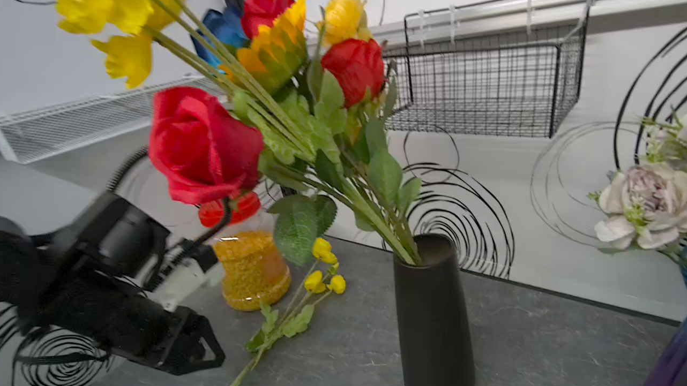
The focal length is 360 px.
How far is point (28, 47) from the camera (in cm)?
54.0
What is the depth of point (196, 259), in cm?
46.1
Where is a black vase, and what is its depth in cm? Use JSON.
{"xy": [438, 366], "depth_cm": 42.2}
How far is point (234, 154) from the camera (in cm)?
19.3
